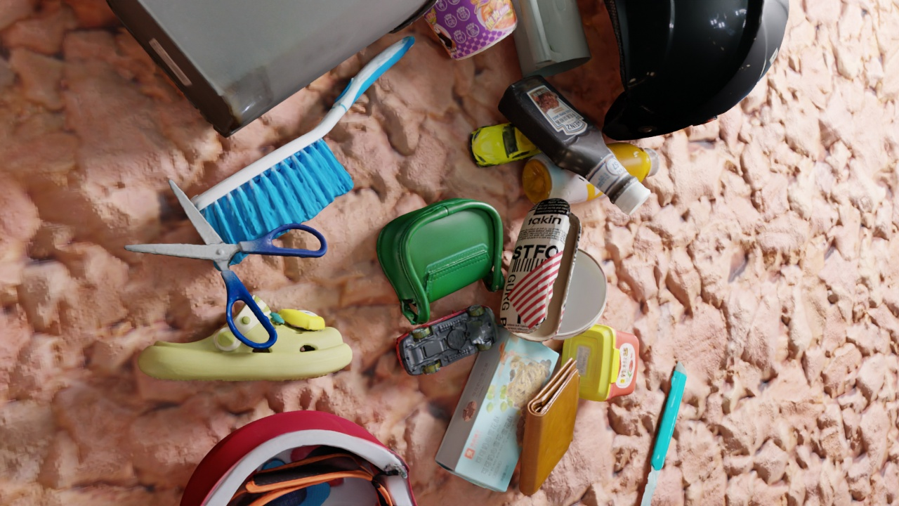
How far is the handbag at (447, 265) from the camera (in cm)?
70.1
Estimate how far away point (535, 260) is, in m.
0.691
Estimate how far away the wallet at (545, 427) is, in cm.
74.0
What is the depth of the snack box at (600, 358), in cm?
79.7
